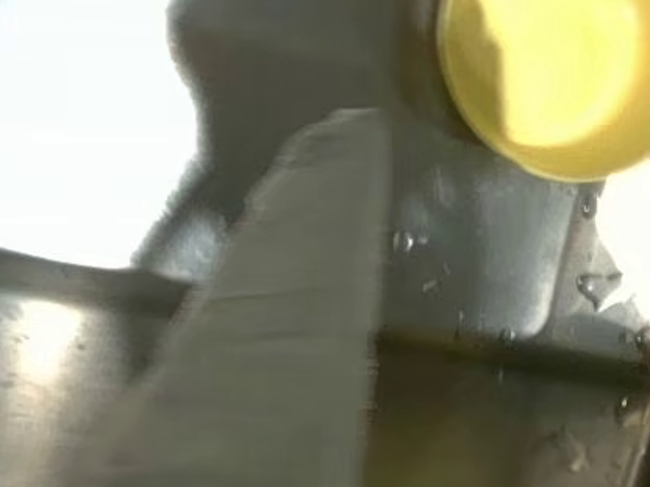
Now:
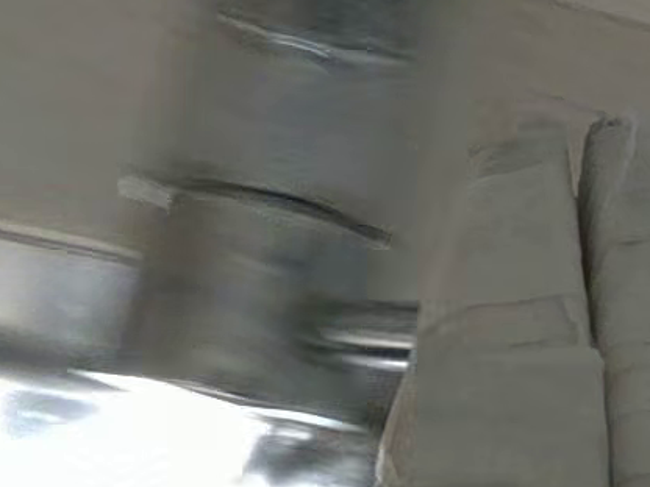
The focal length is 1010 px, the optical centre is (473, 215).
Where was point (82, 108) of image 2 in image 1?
out of view
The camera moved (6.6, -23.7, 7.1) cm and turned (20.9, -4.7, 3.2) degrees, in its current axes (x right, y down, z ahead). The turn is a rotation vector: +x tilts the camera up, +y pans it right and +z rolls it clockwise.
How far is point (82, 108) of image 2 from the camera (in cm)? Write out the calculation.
Same point in image 1: out of view, so can't triangulate
Estimated depth ≈ 23.8 cm
